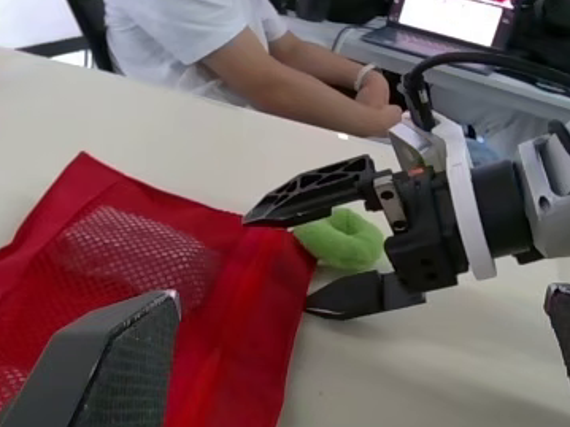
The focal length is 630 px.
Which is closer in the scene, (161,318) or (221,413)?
(161,318)

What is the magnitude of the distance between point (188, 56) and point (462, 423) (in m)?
0.839

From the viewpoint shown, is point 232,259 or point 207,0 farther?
point 207,0

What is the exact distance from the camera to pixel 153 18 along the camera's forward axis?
3.317 ft

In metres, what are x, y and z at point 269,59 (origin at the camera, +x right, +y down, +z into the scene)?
(-0.025, -0.251, 1.041)

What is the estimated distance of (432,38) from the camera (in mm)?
1526

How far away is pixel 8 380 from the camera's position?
26.5 cm

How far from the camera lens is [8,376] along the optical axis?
0.876 feet

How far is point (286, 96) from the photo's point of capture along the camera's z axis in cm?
102.8

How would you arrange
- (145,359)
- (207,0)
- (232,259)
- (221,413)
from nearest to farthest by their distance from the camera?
(145,359) → (221,413) → (232,259) → (207,0)

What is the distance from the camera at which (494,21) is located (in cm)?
146.8

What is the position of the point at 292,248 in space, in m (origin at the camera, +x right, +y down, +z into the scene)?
(0.005, 0.023, 0.404)

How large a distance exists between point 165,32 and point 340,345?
2.599 feet

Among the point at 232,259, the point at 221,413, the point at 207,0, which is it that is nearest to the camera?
the point at 221,413

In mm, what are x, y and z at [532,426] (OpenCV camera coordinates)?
(127, 109, 310)

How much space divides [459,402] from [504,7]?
134.0cm

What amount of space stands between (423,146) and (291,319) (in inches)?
4.68

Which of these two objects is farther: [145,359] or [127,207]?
[127,207]

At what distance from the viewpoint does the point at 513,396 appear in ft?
1.075

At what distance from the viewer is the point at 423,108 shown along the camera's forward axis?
0.327m

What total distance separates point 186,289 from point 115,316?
25.7cm

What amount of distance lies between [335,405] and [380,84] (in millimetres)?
942

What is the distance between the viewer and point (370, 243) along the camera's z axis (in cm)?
41.0
